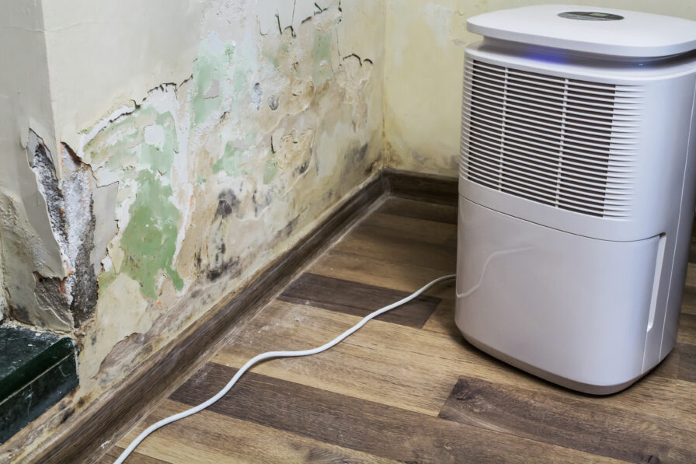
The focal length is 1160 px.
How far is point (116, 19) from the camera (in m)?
1.42
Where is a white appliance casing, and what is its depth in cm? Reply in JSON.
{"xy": [583, 242], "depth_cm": 152.6}
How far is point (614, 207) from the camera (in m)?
1.50
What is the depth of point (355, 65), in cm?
211.0
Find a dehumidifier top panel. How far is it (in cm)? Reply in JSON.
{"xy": [593, 31], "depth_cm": 151.1}
